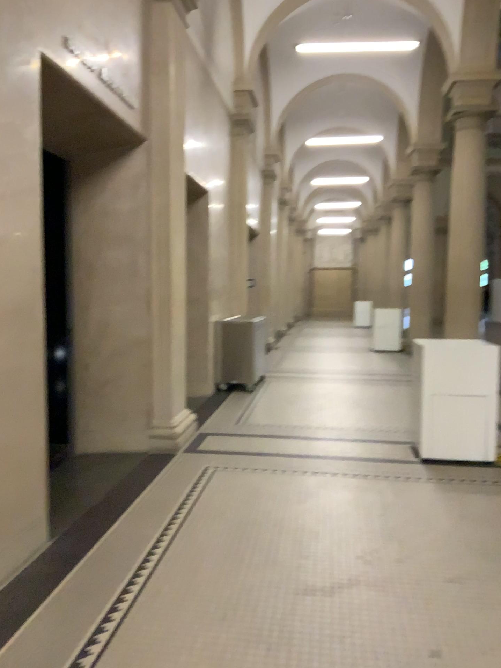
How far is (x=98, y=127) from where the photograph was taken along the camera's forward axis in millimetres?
4213

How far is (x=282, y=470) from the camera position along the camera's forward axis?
15.0 ft

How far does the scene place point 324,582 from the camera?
2.82m

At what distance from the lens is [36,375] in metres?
3.07

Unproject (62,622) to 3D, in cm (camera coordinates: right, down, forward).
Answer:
(-83, 127, 248)

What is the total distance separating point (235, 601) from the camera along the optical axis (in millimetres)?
2650

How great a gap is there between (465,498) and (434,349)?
1.16 m

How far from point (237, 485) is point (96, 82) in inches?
118

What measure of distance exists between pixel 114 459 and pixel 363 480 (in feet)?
6.92

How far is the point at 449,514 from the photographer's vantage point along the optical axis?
12.1 ft

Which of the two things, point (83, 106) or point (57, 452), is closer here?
point (83, 106)

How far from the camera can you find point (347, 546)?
3226 millimetres

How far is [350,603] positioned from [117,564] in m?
1.24

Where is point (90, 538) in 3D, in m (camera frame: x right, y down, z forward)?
(-0.94, 1.20, 3.32)

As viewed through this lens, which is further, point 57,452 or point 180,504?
point 57,452

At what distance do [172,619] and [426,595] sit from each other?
1.21 m

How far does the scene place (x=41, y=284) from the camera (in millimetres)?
3127

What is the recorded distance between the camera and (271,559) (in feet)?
10.1

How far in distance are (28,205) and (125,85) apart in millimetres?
1859

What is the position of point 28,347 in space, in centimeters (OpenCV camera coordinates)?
(-118, 7, 299)
